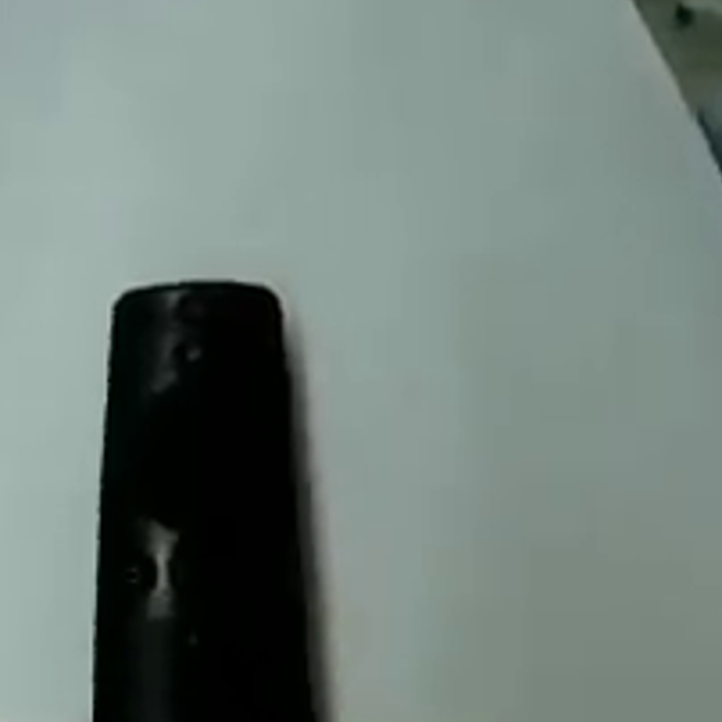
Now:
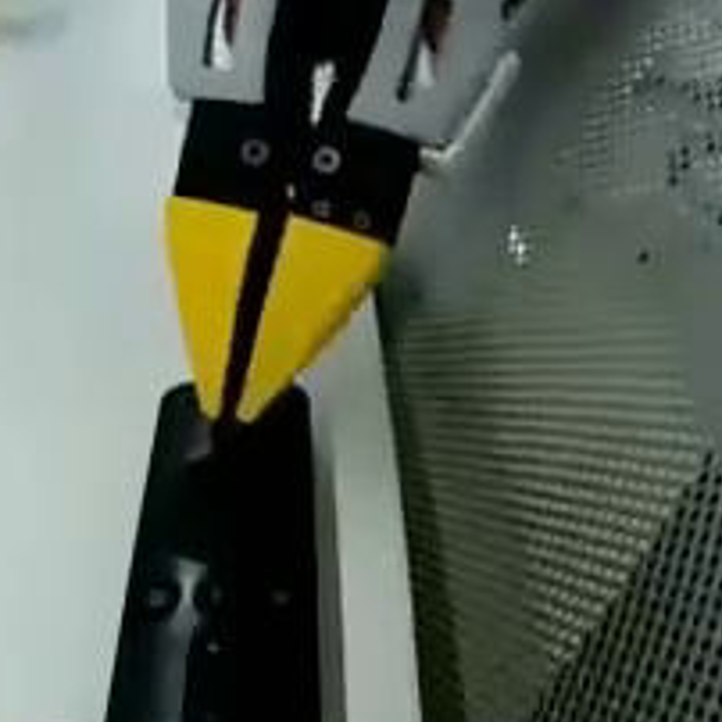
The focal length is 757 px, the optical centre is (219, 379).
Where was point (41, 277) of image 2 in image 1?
[401, 125]
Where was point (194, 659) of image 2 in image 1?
moved
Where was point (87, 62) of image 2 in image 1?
out of view
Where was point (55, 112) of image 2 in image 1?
out of view
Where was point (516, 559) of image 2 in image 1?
out of view
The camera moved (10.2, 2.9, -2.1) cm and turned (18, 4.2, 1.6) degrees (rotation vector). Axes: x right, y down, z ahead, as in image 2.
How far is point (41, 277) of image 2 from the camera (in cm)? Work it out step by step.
In image 1: (401, 125)
Lens distortion: too large to triangulate
Depth by eye ≈ 26.3 cm
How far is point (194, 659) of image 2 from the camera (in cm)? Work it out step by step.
In image 1: it moved, so can't triangulate
Depth by eye ≈ 13.4 cm
